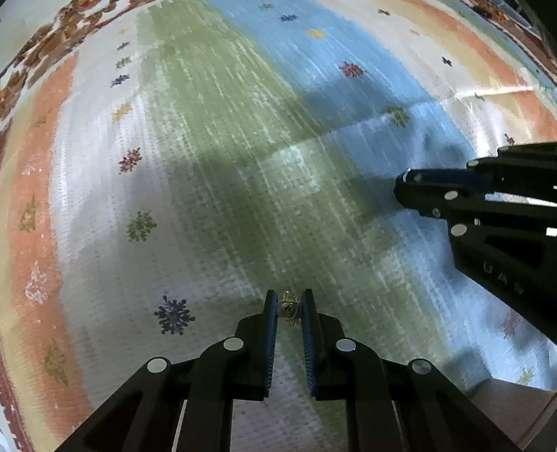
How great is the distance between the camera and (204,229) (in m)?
0.135

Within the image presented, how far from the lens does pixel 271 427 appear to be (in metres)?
0.101

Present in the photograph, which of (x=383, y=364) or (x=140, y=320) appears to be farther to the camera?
(x=140, y=320)

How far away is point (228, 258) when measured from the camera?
131mm

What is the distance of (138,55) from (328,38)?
209 mm

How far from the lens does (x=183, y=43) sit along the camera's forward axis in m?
0.195

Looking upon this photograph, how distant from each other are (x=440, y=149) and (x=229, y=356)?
0.186m

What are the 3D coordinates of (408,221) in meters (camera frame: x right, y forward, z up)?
(0.078, 0.134, 0.004)

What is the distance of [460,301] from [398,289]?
0.156 feet

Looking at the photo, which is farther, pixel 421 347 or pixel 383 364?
pixel 421 347

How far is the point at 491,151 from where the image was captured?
150 millimetres

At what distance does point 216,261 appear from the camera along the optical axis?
130 mm

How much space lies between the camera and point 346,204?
138mm

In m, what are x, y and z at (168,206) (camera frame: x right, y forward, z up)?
(-0.067, 0.139, 0.012)

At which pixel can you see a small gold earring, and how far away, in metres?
(287, 310), 0.118 metres

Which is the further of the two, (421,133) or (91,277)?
(421,133)

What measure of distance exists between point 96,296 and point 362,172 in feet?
0.614

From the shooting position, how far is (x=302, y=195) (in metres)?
0.140
